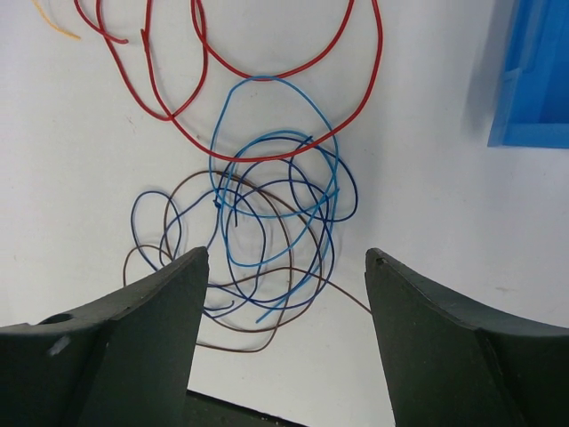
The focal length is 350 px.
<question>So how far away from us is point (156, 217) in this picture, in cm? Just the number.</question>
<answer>32.2</answer>
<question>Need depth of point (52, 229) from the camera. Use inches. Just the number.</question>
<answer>14.1</answer>
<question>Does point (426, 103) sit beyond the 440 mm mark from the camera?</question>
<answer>nope</answer>
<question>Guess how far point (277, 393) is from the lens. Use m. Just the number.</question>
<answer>0.318</answer>
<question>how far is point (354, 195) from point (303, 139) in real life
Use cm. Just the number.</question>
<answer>5.9</answer>
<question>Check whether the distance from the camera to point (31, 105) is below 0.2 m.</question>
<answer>nope</answer>
